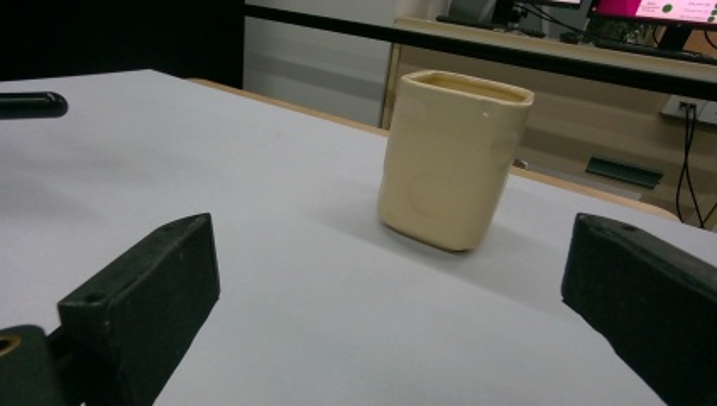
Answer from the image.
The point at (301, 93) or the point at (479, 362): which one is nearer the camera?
the point at (479, 362)
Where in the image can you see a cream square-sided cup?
(454, 159)
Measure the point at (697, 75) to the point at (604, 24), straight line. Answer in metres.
0.778 m
